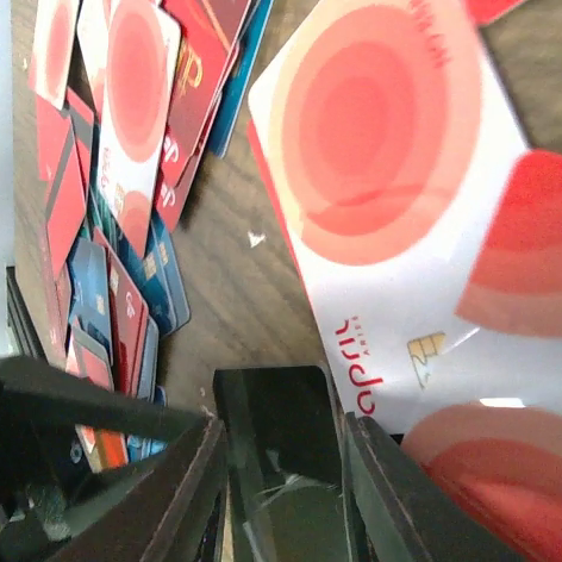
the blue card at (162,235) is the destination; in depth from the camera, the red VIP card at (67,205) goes closer
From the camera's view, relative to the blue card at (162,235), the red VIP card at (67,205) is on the left.
